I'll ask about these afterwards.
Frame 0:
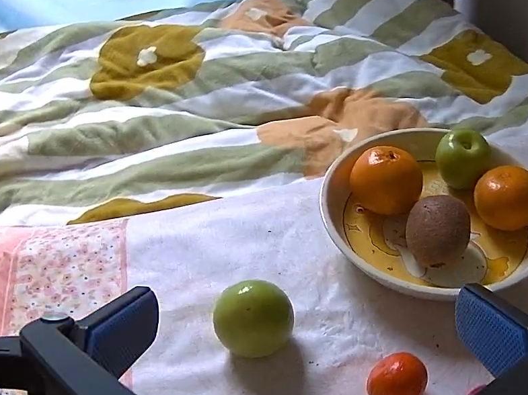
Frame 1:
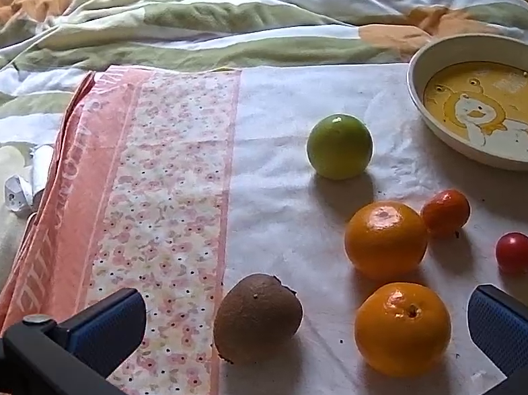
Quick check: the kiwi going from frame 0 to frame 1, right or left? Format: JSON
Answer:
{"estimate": "left"}
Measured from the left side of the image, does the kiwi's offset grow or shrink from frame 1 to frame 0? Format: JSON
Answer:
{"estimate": "grow"}
